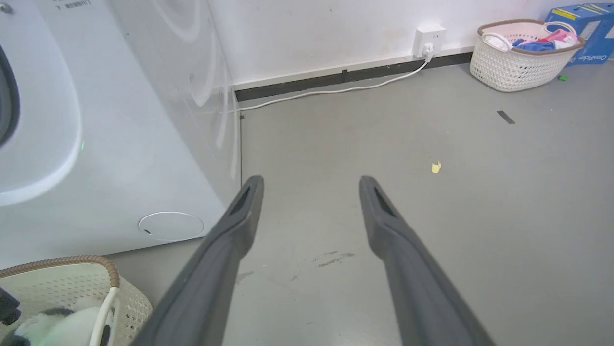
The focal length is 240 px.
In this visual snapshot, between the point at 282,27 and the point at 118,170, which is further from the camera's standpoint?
the point at 282,27

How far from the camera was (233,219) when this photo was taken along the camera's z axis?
0.279 ft

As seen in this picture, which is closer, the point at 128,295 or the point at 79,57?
the point at 79,57

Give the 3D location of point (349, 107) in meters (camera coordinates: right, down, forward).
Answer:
(0.142, -0.218, 0.795)

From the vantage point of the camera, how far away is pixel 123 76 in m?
0.237

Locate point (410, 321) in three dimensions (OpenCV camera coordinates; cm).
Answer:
(2.7, 3.9, 6.3)

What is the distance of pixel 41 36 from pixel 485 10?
1115 mm

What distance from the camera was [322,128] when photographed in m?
0.739

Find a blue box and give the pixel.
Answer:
[593,23]

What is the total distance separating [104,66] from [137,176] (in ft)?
0.544

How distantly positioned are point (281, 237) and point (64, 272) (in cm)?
37.3

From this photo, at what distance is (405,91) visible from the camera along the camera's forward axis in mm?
828

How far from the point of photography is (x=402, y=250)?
7.6 cm

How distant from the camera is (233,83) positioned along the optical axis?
0.823m

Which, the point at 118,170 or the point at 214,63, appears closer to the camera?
the point at 118,170

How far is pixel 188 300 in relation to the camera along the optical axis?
0.058 metres

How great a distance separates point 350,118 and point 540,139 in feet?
1.744

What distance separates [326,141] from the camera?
2.309 feet
